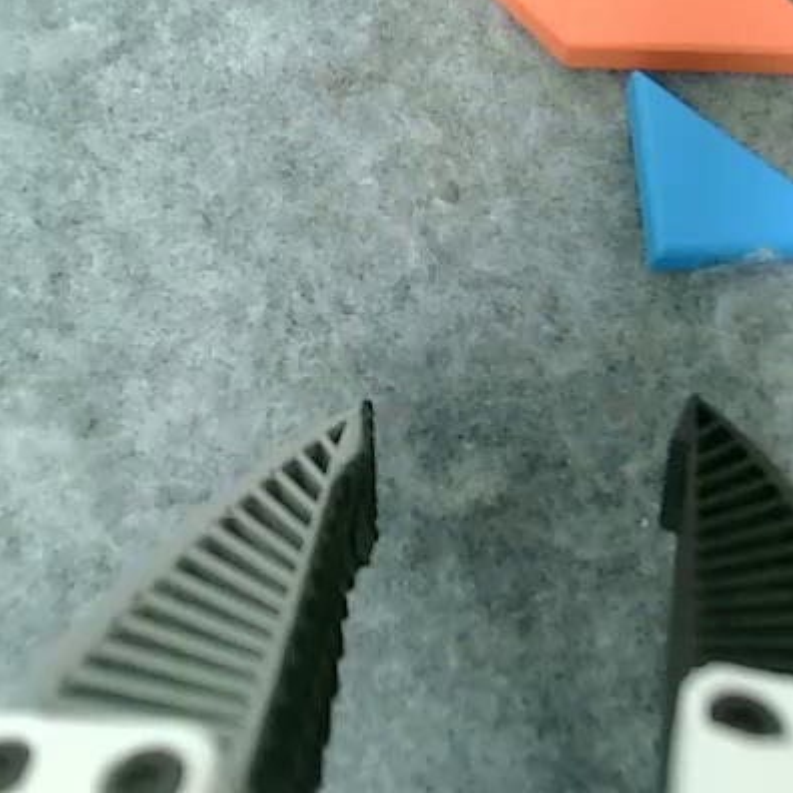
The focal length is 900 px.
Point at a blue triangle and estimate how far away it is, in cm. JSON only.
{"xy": [705, 201], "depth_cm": 14.6}
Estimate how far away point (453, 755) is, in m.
0.14
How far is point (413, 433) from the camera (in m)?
0.15
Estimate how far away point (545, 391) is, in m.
0.15
